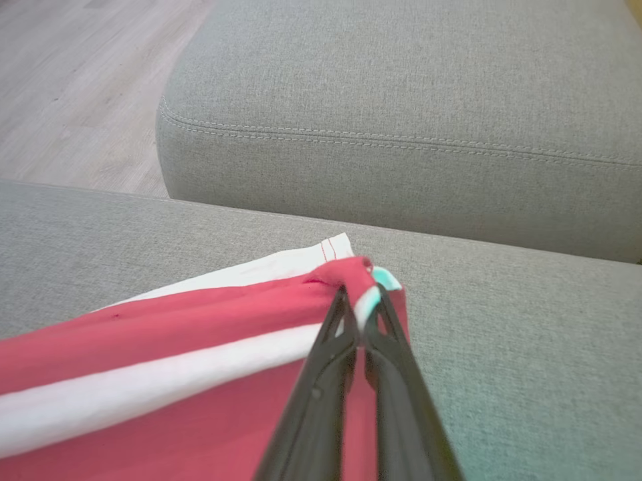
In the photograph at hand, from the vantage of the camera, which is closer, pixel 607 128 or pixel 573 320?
pixel 573 320

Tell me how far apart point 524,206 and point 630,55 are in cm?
20.9

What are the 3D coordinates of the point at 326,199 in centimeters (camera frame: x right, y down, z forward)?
(0.6, -4.1, 34.1)

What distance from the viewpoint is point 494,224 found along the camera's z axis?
31.1 cm

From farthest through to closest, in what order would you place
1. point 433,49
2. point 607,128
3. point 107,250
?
point 433,49
point 607,128
point 107,250

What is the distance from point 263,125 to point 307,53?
0.295 ft

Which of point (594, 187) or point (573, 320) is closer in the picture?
point (573, 320)

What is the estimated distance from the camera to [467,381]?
5.14 inches

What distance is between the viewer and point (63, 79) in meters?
1.12

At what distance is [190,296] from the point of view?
16.9 centimetres

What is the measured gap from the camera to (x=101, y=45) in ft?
4.02

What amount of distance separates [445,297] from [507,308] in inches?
1.23

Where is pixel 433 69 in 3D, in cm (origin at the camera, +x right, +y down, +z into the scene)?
(10.6, -16.2, 31.3)

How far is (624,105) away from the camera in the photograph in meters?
0.28

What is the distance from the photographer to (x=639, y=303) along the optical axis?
0.520 ft

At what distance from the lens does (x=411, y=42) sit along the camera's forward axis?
0.34 meters

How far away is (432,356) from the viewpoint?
0.14 meters

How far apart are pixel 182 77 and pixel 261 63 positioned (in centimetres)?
8.6

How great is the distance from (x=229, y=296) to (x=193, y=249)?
0.145 ft

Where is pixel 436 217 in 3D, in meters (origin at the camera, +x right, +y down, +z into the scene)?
(0.115, -0.023, 0.322)

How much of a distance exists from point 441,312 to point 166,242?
0.16 meters

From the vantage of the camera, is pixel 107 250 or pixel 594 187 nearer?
pixel 107 250

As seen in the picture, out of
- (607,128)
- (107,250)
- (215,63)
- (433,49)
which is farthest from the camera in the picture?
(215,63)
